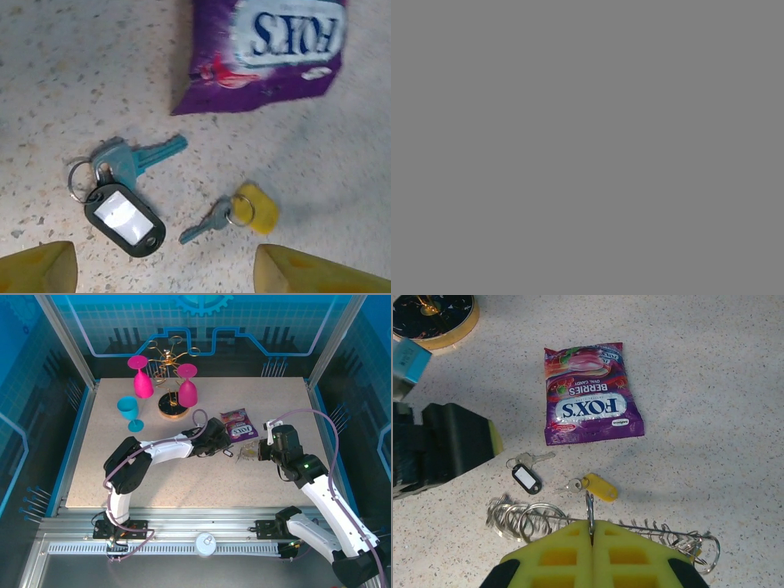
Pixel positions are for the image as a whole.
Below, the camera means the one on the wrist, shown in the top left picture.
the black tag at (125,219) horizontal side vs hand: left
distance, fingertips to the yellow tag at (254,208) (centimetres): 12
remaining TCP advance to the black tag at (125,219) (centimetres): 5
